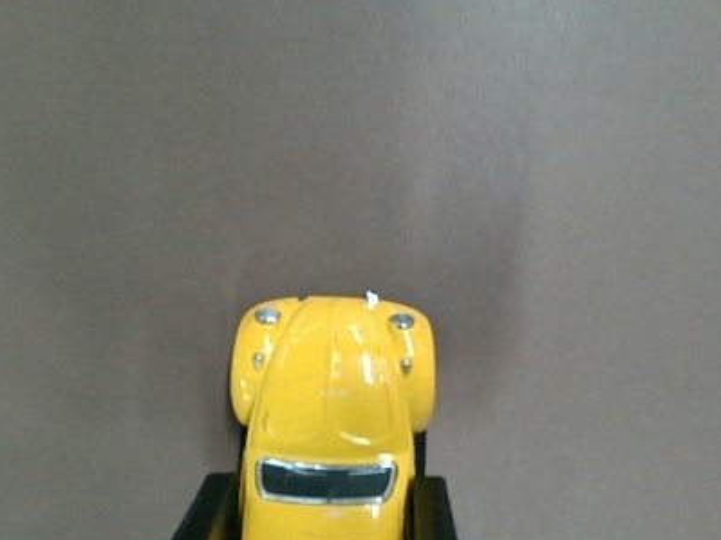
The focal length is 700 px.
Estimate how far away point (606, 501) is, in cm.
18.0
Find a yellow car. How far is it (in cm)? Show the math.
Pixel: (331, 374)
Edges: (240, 491), (406, 494)
Apparent span = √((406 - 240)² + (494 - 491)²) = 166 px
Actual span ≈ 3.5 cm
Depth = focal length · actual span / apparent span = 700 · 3.5 / 166 = 14.8 cm
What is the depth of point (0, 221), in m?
0.175
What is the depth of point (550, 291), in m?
0.179
